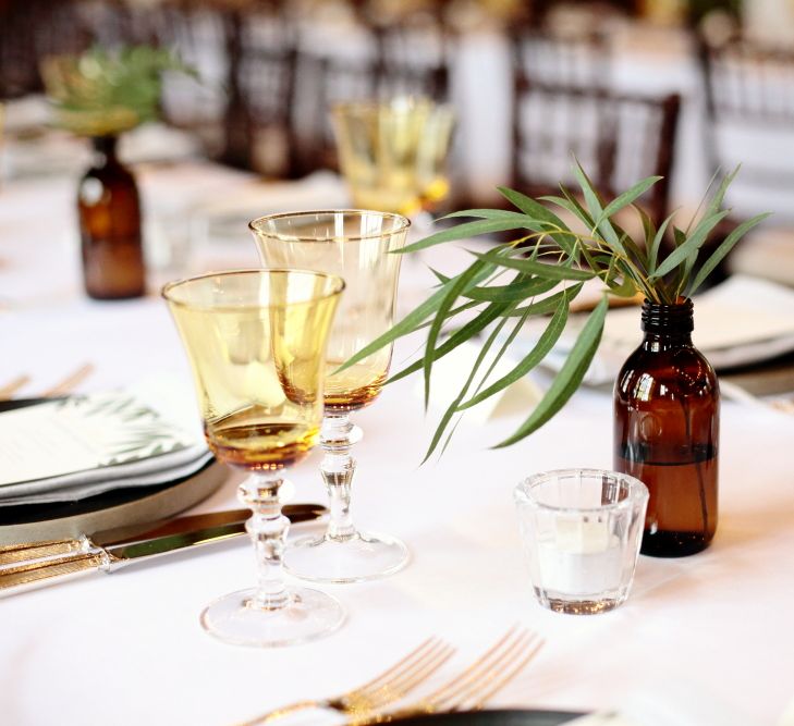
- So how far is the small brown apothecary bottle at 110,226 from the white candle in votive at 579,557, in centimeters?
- 75 centimeters
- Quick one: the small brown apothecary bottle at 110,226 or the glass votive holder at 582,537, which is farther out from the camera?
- the small brown apothecary bottle
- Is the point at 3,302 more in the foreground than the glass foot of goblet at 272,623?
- nope
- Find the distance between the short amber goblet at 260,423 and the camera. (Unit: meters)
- 0.90 meters
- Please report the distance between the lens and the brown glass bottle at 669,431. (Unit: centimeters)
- 96 centimeters
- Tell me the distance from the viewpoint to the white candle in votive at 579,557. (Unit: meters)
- 0.90 meters
